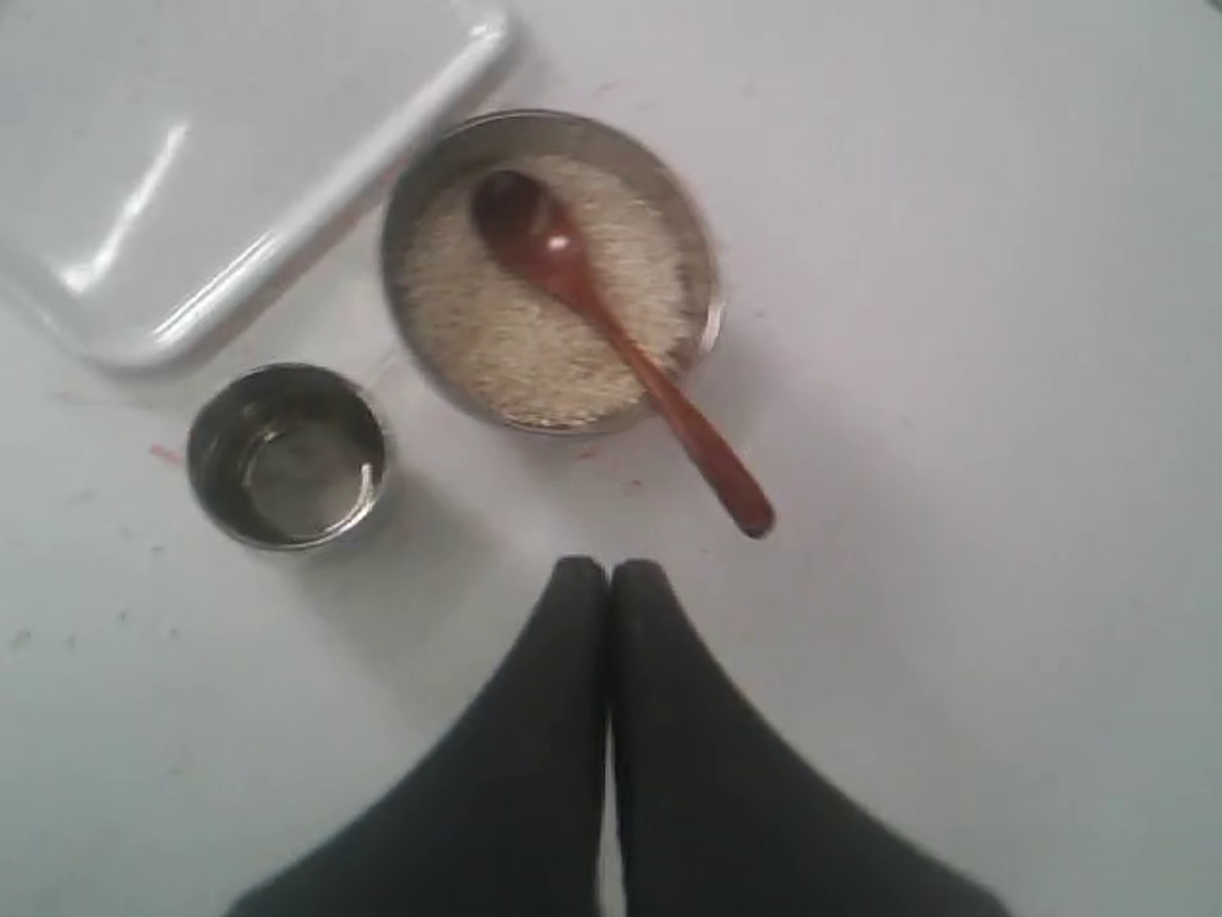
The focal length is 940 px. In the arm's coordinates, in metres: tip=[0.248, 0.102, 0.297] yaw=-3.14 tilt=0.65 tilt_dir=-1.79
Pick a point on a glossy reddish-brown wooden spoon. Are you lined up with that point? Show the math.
Glossy reddish-brown wooden spoon: pixel (527, 230)
Going straight down, the gripper lands at: (473, 675)
Gap right in the picture: about 0.010 m
Gap up in the picture: about 0.183 m
Picture right, in the arm's axes = (cos(yaw), sin(yaw)) = (cos(-3.14), sin(-3.14)) = (-1.000, -0.002)
Picture up, in the arm's axes = (-sin(yaw), cos(yaw)) = (0.002, -1.000)
Move = gap right * picture right + gap up * picture up = 0.010 * (-1.000, -0.002) + 0.183 * (0.002, -1.000) = (-0.010, -0.183) m
Goal = tip + move = (0.248, 0.102) + (-0.010, -0.183) = (0.238, -0.081) m
Distance to move = sqrt((-0.010)^2 + (-0.183)^2) = 0.183 m
Lined up (within 0.02 m)? 0.183 >= 0.02, so no
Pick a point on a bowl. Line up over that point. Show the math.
Bowl: pixel (493, 138)
Going straight down, the gripper lands at: (473, 675)
Gap right in the picture: about -0.007 m, after correcting for the viewing angle (in raw pixels, the point is right of the landing spot)
Gap up in the picture: about 0.216 m
Picture right, in the arm's axes = (cos(yaw), sin(yaw)) = (cos(-3.14), sin(-3.14)) = (-1.000, -0.002)
Picture up, in the arm's axes = (-sin(yaw), cos(yaw)) = (0.002, -1.000)
Move = gap right * picture right + gap up * picture up = -0.007 * (-1.000, -0.002) + 0.216 * (0.002, -1.000) = (0.007, -0.216) m
Goal = tip + move = (0.248, 0.102) + (0.007, -0.216) = (0.255, -0.114) m
Distance to move = sqrt(0.007^2 + (-0.216)^2) = 0.216 m
Lined up to begin with (within 0.02 m)? 0.216 >= 0.02, so no
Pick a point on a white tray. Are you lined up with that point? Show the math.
White tray: pixel (193, 144)
Going straight down, the gripper lands at: (473, 675)
Gap right in the picture: about -0.140 m
Gap up in the picture: about 0.232 m
Picture right, in the arm's axes = (cos(yaw), sin(yaw)) = (cos(-3.14), sin(-3.14)) = (-1.000, -0.002)
Picture up, in the arm's axes = (-sin(yaw), cos(yaw)) = (0.002, -1.000)
Move = gap right * picture right + gap up * picture up = -0.140 * (-1.000, -0.002) + 0.232 * (0.002, -1.000) = (0.140, -0.232) m
Goal = tip + move = (0.248, 0.102) + (0.140, -0.232) = (0.388, -0.130) m
Distance to move = sqrt(0.140^2 + (-0.232)^2) = 0.271 m
Lined up (within 0.02 m)? 0.271 >= 0.02, so no
